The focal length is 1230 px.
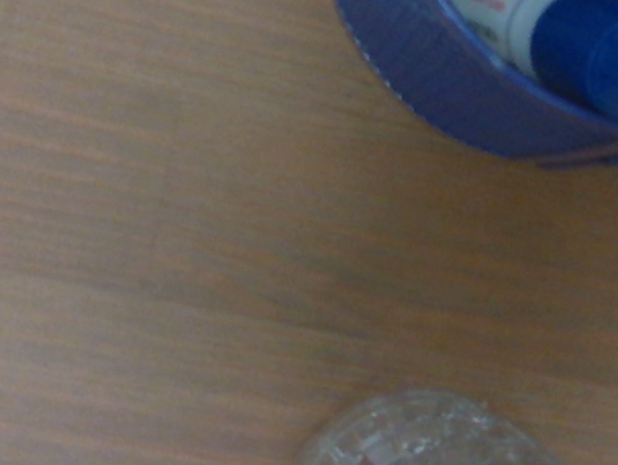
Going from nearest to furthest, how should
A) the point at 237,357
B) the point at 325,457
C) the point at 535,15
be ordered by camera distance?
the point at 535,15 → the point at 325,457 → the point at 237,357

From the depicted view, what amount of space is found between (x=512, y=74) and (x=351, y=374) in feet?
0.398

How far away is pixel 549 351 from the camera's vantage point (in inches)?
10.99

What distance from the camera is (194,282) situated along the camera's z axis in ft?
0.897

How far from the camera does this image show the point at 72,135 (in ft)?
0.885

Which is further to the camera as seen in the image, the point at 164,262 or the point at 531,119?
the point at 164,262

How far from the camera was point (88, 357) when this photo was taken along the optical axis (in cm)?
27.3

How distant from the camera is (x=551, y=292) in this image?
0.278 metres

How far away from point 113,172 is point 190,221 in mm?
20

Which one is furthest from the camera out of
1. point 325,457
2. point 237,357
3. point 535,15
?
point 237,357

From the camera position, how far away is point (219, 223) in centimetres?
27.3

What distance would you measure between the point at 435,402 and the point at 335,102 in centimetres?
6.9

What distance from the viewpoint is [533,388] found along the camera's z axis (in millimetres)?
279

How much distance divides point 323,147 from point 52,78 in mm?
60

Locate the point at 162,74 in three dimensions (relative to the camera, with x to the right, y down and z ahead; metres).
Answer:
(-0.032, -0.034, 0.270)

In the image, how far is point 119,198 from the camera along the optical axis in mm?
271

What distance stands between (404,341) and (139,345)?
0.059m

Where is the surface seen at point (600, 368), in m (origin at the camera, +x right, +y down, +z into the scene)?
(0.066, 0.031, 0.280)

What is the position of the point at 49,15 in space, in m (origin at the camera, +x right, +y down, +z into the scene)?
(-0.055, -0.047, 0.268)

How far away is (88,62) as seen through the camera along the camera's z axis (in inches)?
10.59

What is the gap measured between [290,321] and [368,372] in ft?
0.069

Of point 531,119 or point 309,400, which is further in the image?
point 309,400
